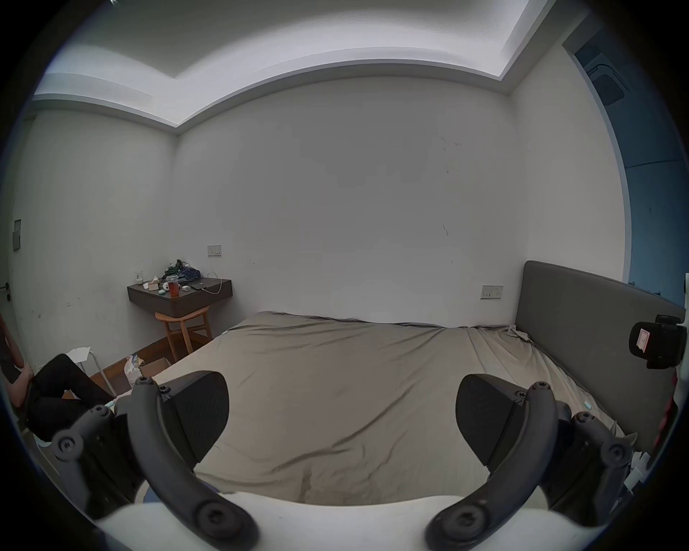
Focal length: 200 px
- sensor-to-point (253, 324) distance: 1.27 metres
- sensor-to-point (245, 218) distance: 1.42 metres
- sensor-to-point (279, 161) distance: 1.29 metres
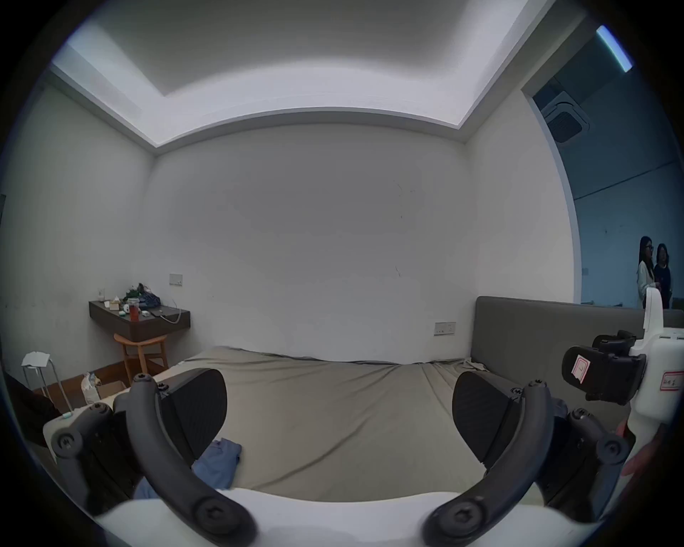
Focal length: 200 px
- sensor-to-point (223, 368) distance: 0.98 metres
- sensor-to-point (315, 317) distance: 1.35 metres
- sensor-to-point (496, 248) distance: 1.15 metres
